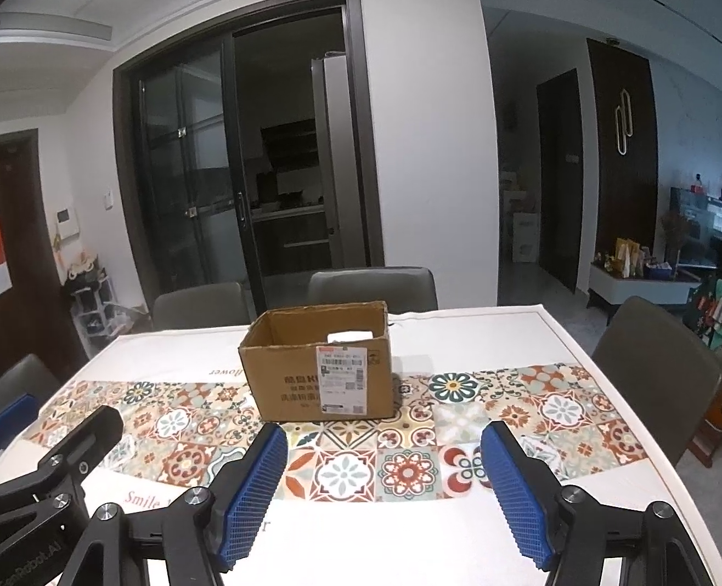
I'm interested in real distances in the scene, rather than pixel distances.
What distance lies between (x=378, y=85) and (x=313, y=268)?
2.558 metres

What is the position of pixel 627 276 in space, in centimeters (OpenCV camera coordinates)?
(195.5, -19.5, 193.3)

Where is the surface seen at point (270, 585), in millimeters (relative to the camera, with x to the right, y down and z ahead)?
(-112, 324, 265)

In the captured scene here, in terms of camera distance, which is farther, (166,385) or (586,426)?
(166,385)

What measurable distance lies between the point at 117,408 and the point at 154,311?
1.540ft

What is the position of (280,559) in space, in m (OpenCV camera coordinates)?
(-0.103, 0.309, 0.299)

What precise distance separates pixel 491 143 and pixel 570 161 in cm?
170.7

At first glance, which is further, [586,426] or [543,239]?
[543,239]

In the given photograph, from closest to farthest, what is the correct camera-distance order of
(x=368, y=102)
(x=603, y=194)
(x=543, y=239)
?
(x=368, y=102) → (x=603, y=194) → (x=543, y=239)

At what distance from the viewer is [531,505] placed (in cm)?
6.6

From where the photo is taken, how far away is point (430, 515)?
343mm

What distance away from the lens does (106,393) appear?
68.2cm

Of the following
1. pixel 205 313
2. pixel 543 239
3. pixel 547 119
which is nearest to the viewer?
pixel 205 313

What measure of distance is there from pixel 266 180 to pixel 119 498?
3.924m

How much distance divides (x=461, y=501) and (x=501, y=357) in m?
0.369

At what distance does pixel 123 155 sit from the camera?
1.600 metres

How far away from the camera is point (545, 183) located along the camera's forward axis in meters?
3.118

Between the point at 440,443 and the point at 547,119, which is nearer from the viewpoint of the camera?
the point at 440,443

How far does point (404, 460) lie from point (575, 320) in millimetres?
2363

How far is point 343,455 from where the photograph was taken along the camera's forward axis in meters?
0.461

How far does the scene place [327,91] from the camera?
5.313 feet

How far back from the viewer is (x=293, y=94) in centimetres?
328.0

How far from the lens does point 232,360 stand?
0.775 meters
